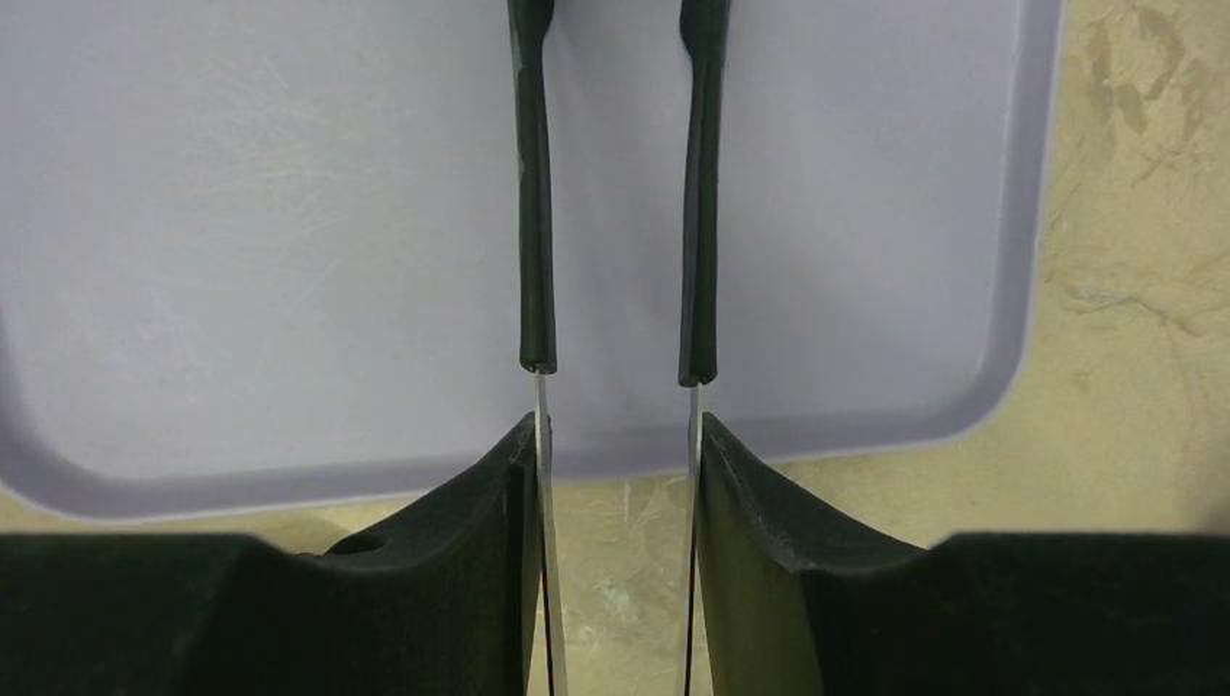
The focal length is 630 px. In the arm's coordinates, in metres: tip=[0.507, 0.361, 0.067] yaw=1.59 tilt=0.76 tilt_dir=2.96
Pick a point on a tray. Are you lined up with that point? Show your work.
Tray: at (258, 148)
Where the gripper would land, going straight down: (593, 385)
Gap right in the image ≈ -0.089 m
Gap up in the image ≈ 0.068 m
Image right, in the arm's axes = (cos(yaw), sin(yaw)) = (cos(1.59), sin(1.59)) = (-0.019, 1.000)
Image up, in the arm's axes = (-sin(yaw), cos(yaw)) = (-1.000, -0.019)
Move = gap right · image right + gap up · image up = -0.089 · (-0.019, 1.000) + 0.068 · (-1.000, -0.019) = (-0.066, -0.090) m
Goal = tip + move = (0.507, 0.361) + (-0.066, -0.090) = (0.441, 0.271) m
Length of the move = √((-0.066)² + (-0.090)²) = 0.112 m
Lined up (within 0.02 m)? 0.112 ≥ 0.02, so no
